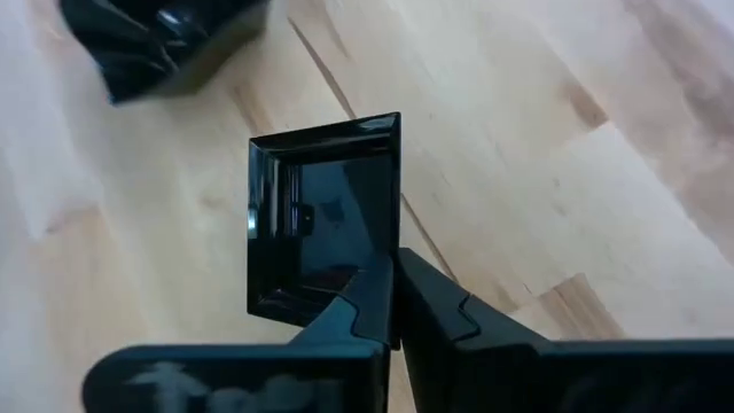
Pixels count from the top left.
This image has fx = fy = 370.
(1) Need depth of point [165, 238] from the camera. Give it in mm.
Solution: The camera is 180 millimetres from point [165, 238].
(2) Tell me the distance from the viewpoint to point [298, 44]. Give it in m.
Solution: 0.182 metres or so.
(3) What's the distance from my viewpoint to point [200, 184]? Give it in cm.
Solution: Approximately 18.1 centimetres.
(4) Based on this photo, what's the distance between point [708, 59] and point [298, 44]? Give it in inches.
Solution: Looks like 6.8 inches.
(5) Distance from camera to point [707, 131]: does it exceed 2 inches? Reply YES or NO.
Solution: YES
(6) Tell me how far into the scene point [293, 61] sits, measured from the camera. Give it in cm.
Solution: Roughly 18.1 centimetres.
